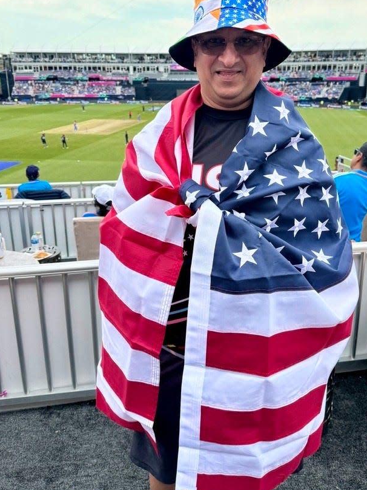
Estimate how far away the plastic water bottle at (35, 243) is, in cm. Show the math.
Edges: (36, 232), (35, 252)
Physical span ≈ 24.1 cm
Span in the image = sqrt((36 - 35)^2 + (252 - 232)^2) = 20 px
Focal length ≈ 390 px
Distance = focal length * physical span / span in the image = 390 * 24.1 / 20 = 469.9 cm
